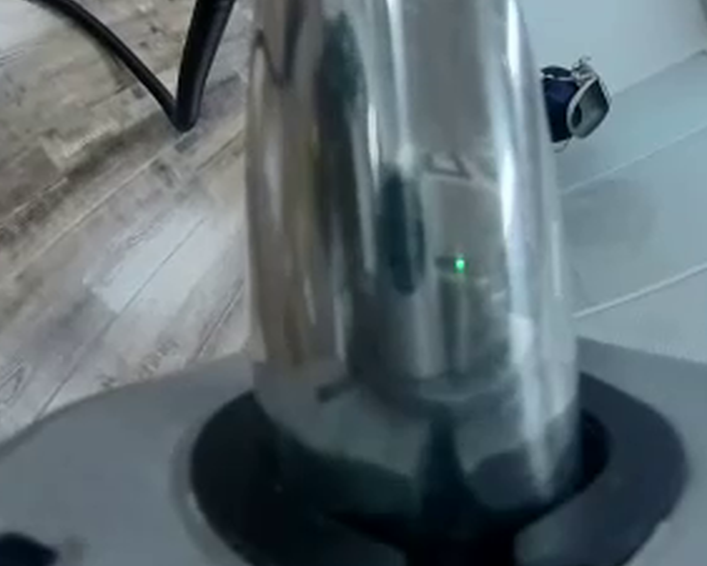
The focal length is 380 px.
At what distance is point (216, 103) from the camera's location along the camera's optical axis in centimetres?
108.3

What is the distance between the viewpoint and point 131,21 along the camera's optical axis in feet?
2.836

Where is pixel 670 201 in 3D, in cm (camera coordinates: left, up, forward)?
(-189.3, 34.9, 180.9)

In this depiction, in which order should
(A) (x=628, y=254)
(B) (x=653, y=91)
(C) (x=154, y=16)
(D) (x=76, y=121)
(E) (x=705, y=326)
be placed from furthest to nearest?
(B) (x=653, y=91) → (A) (x=628, y=254) → (E) (x=705, y=326) → (C) (x=154, y=16) → (D) (x=76, y=121)

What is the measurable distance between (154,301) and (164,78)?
2.022ft

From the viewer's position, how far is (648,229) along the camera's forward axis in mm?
1846

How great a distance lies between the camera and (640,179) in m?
2.055

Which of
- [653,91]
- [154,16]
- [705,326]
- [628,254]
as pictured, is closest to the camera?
[154,16]

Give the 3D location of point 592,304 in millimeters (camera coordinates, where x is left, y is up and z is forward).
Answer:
(-1276, -191, 1901)

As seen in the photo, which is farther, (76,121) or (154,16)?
(154,16)

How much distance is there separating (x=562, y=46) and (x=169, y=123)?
339.6 cm

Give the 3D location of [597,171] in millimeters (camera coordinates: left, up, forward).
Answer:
(-1811, 723, 2392)

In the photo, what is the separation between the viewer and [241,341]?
1024 millimetres

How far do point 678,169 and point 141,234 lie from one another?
2.807 metres

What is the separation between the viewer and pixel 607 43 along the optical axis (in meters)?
2.490

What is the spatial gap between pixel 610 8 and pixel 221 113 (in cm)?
343.8

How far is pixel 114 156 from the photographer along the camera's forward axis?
82.4 cm

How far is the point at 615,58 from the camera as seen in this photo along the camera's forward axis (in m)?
2.564

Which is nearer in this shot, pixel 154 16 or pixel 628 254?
pixel 154 16

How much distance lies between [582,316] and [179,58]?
2.184m

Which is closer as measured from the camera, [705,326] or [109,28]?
[109,28]

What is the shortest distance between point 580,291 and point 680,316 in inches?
23.14

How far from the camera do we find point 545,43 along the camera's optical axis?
2681 millimetres
